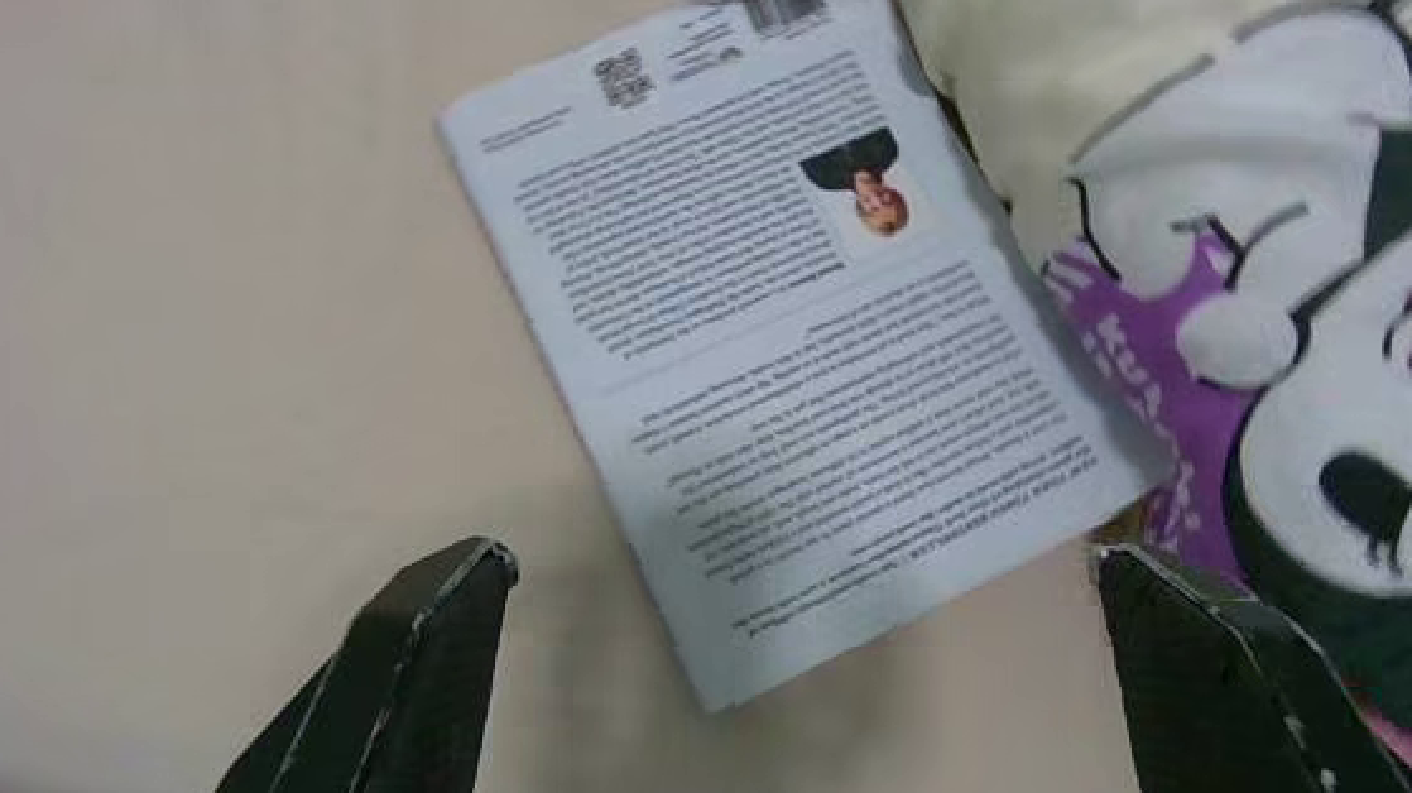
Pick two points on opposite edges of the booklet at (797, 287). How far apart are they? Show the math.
Real size ~ 19.7 cm
Edges: (672, 11), (941, 602)
Size in pixels = sqrt((941 - 672)**2 + (602 - 11)**2) = 649 px
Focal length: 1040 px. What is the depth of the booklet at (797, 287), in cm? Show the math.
Distance = focal length * real size / size in pixels = 1040 * 19.7 / 649 = 31.6 cm
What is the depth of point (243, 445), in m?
0.283
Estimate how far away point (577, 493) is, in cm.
28.4
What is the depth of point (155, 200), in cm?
30.0
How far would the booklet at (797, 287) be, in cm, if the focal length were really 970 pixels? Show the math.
Distance = focal length * real size / size in pixels = 970 * 19.7 / 649 = 29.4 cm
